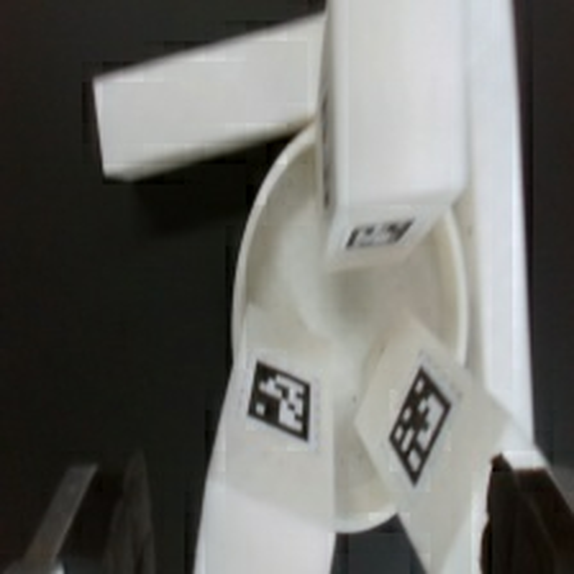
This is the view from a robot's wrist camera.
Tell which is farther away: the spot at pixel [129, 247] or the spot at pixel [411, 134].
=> the spot at pixel [129, 247]
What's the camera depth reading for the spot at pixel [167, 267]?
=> 19.9 cm
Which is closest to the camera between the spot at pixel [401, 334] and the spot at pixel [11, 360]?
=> the spot at pixel [401, 334]
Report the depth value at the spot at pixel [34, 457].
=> 20.2 cm
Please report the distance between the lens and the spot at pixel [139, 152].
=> 16.5 cm
